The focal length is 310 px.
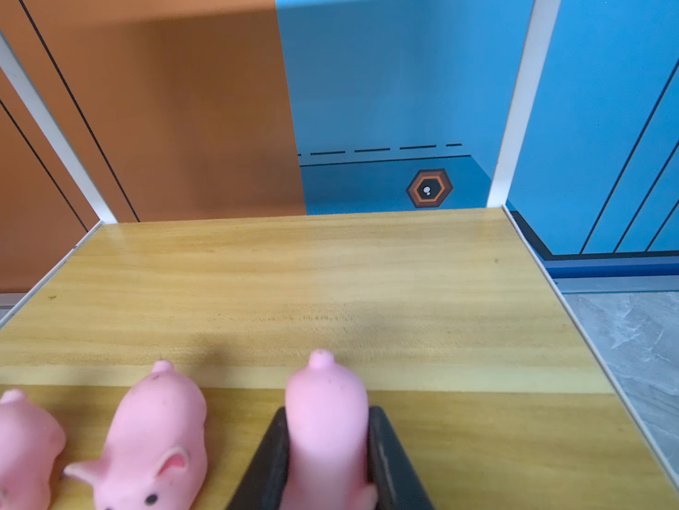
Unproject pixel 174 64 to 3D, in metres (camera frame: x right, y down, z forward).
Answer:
(-0.142, -0.154, 0.259)

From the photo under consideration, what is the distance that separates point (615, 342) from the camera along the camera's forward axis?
31.7 cm

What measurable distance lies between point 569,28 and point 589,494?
29.3cm

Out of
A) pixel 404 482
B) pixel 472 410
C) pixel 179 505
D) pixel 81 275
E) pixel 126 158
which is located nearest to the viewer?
pixel 404 482

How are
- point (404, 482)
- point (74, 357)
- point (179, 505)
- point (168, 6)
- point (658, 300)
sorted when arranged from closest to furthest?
point (404, 482)
point (179, 505)
point (74, 357)
point (168, 6)
point (658, 300)

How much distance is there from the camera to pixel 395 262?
18.0 cm

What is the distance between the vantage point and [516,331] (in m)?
0.144

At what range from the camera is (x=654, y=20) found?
24.1 centimetres

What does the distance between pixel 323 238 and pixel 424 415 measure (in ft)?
0.366

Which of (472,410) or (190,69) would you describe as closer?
(472,410)

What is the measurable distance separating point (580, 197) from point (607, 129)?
69 mm

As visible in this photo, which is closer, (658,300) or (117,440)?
(117,440)

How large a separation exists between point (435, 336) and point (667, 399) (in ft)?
0.919

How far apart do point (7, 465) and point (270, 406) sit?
80mm

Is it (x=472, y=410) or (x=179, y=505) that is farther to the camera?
(x=472, y=410)

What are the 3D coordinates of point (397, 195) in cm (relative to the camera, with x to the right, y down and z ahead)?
(6.2, -6.1, 33.8)

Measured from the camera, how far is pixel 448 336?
144 millimetres

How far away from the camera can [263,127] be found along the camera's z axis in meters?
0.293

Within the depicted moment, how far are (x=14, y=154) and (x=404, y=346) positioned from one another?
43.2cm

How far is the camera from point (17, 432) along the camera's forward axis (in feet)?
0.329

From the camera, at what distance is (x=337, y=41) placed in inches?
9.81

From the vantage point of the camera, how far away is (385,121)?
0.290m

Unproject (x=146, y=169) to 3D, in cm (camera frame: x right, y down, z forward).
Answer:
(-20.6, -8.5, 32.3)
